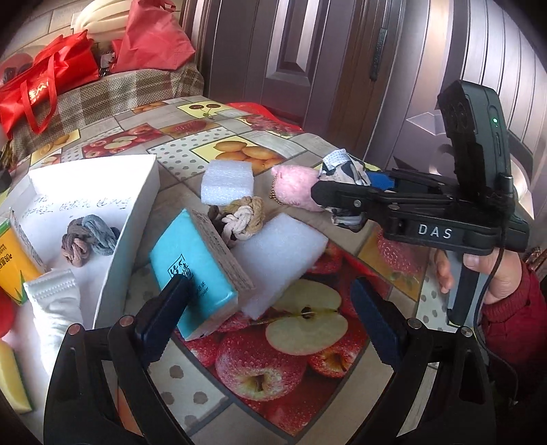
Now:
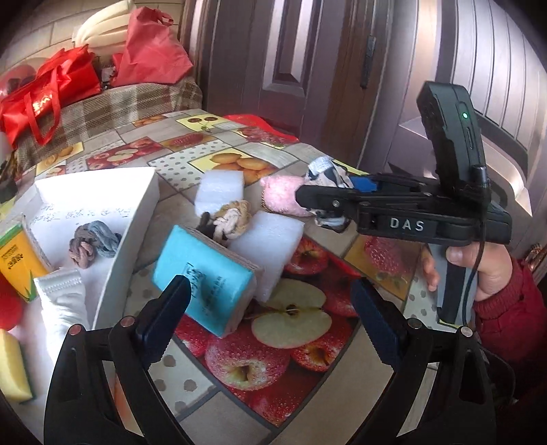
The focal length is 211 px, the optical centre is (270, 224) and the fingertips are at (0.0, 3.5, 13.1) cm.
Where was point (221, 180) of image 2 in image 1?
[227, 171]
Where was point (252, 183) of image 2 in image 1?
[259, 173]
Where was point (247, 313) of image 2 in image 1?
[260, 318]
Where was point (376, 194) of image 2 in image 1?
[399, 195]
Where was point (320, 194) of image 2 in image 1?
[339, 192]
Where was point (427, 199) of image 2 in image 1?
[450, 203]
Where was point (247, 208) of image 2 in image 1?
[261, 206]
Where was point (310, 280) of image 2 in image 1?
[325, 280]
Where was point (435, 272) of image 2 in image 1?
[449, 275]
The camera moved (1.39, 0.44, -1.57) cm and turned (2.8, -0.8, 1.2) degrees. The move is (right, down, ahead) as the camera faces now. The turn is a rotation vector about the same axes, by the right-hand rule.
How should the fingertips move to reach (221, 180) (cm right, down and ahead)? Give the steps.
Match in image 1: (227, 171)
Lens distortion: small
With the camera's turn undone = (227, 171) rotated by (-2.8, 0.8, -1.2) degrees = (230, 183)
Shift in x = 230 − 221 = 9 px, too small to triangulate
Depth by eye ≈ 25.5 cm
Right of the camera ≈ -6.2 cm
Down from the camera ≈ -5.4 cm
Offset = (right, down, depth) − fingertips = (-6.2, -5.4, 25.5) − (0.0, 3.5, 13.1) = (-6.2, -8.9, 12.4) cm
Would the fingertips close on that exact spot? no
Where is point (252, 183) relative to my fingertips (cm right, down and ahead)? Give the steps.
Match in image 1: (259, 173)
Lens distortion: small
With the camera's turn undone = (259, 173) rotated by (-2.8, 0.8, -1.2) degrees = (261, 184)
Shift in x = 261 − 252 = 9 px, too small to triangulate
Depth by eye ≈ 29.5 cm
Right of the camera = (x − centre x) × depth / focal length = (252 − 270) × 29.5 / 211 = -2.5 cm
Down from the camera = (y − centre y) × depth / focal length = (183 − 224) × 29.5 / 211 = -5.7 cm
Offset = (right, down, depth) − fingertips = (-2.5, -5.7, 29.5) − (0.0, 3.5, 13.1) = (-2.5, -9.2, 16.4) cm
Would the fingertips close on that exact spot? no
